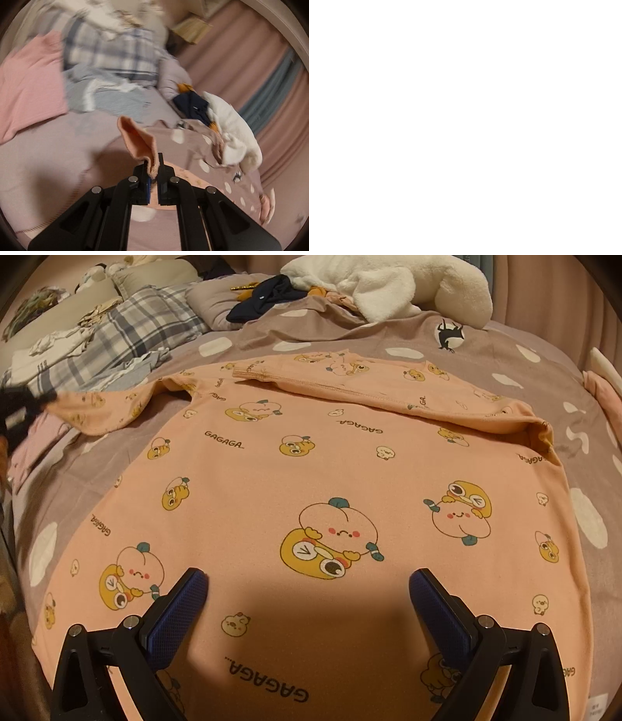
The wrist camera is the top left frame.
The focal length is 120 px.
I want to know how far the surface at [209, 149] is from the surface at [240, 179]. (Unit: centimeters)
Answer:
Approx. 31.0 centimeters.
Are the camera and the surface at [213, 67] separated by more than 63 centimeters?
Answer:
Yes.
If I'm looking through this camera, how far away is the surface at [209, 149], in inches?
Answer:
Approx. 19.3 inches.
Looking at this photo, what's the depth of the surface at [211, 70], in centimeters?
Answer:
Approx. 112.1 centimeters.
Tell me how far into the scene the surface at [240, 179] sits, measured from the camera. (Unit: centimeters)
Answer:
Approx. 49.3 centimeters.
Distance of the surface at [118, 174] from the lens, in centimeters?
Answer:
Approx. 18.3 centimeters.
